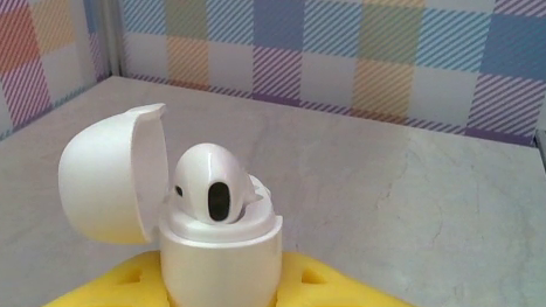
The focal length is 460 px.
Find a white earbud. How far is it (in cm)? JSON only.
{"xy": [215, 188], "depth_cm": 6.9}
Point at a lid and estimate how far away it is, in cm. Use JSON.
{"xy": [113, 182], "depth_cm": 6.7}
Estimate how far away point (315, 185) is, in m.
0.56
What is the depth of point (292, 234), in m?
0.48
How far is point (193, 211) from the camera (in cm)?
7.1
